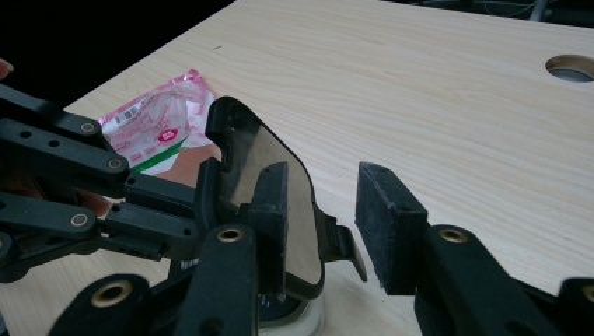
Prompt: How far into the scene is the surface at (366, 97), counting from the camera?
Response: 34.7 cm

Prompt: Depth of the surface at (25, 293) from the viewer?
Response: 26.5 cm

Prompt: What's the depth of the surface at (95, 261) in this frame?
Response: 27.2 cm

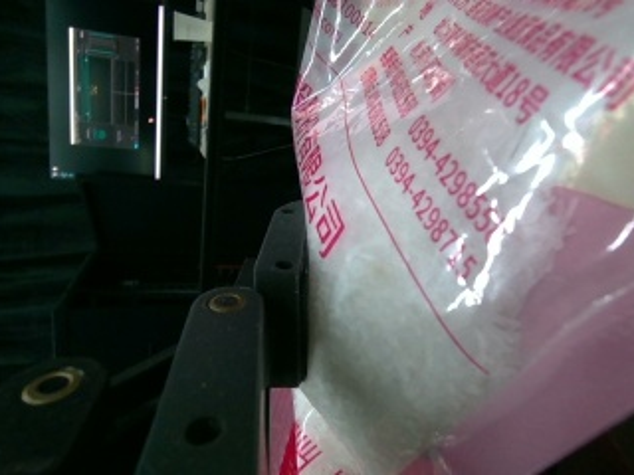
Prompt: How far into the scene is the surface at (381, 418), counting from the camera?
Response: 7.7 cm

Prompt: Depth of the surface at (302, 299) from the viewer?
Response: 9.0 cm

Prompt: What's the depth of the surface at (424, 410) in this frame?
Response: 7.0 cm

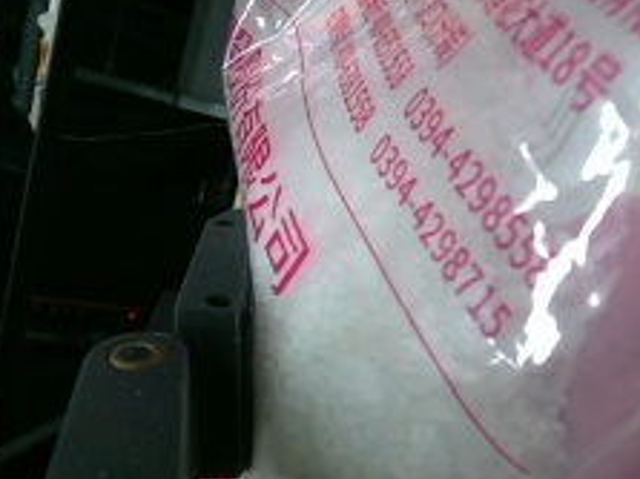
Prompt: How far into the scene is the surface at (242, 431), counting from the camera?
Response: 8.4 cm

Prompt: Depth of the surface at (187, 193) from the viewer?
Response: 183.1 cm

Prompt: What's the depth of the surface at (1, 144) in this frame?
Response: 170.3 cm

